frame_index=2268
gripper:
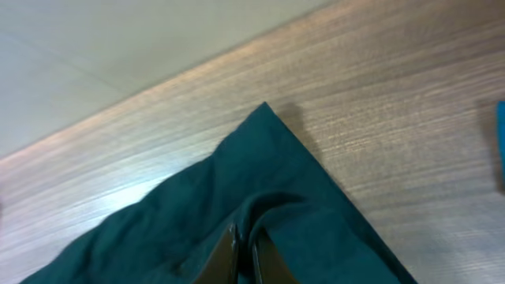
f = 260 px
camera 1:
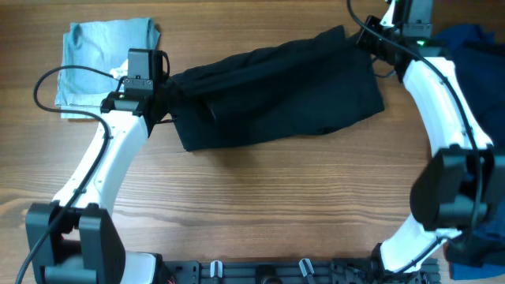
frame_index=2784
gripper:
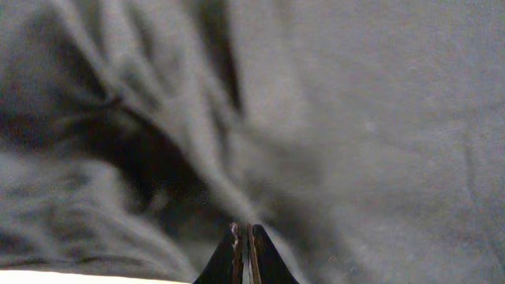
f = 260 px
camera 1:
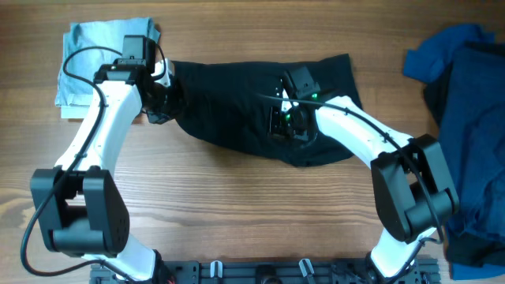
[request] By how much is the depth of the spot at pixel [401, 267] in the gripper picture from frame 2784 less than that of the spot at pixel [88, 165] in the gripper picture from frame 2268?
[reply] 265 millimeters.
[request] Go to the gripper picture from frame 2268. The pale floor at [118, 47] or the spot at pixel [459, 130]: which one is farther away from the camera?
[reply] The pale floor at [118, 47].
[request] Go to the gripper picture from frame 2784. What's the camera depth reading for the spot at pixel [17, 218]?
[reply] ~184 millimeters.
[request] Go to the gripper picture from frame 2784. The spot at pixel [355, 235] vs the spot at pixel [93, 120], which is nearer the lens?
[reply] The spot at pixel [355, 235].
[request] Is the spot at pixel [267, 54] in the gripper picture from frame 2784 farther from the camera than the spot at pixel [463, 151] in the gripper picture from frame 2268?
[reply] No.
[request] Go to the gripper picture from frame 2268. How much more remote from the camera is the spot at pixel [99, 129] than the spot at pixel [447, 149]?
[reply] ~168 millimeters.
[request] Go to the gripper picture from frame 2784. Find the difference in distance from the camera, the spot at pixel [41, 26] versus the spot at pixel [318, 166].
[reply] ~27 millimeters.
